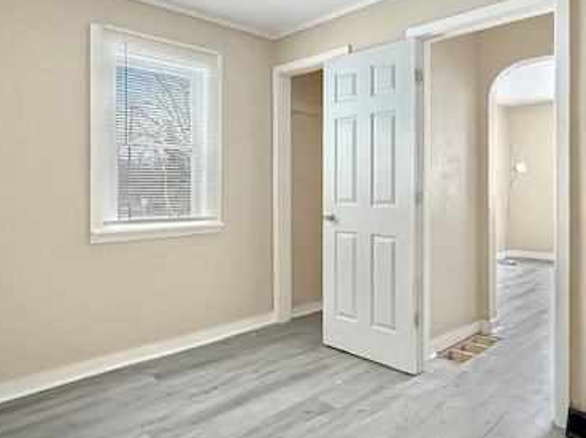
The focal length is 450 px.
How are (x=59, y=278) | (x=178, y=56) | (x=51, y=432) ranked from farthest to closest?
(x=178, y=56) > (x=59, y=278) > (x=51, y=432)

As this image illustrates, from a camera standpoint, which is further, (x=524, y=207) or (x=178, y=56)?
(x=524, y=207)

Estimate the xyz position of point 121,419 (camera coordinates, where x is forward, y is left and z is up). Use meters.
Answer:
(2.41, 0.92, -1.06)

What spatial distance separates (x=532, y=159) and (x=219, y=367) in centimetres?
712

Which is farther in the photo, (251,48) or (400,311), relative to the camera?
(251,48)

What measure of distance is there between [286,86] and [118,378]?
2.68 metres

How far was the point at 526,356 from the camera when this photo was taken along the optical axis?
3.32 meters

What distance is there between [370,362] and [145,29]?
2.85 m

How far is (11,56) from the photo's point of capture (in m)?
2.50

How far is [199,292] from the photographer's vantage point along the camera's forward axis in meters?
3.52

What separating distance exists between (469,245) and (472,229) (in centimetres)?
14

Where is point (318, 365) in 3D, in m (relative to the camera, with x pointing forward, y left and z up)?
(3.14, -0.17, -1.00)

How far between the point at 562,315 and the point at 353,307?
137cm

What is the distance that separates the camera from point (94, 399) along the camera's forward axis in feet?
8.64

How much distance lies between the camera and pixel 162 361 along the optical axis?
320 cm

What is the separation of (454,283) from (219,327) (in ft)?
6.30

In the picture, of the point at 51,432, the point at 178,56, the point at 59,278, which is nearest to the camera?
the point at 51,432

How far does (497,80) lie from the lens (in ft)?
12.1

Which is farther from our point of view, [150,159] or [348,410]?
[150,159]

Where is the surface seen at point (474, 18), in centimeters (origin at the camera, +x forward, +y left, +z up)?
(261, -107, 119)

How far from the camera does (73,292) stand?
284 centimetres

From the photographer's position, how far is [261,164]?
153 inches

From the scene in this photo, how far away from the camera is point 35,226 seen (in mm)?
2653
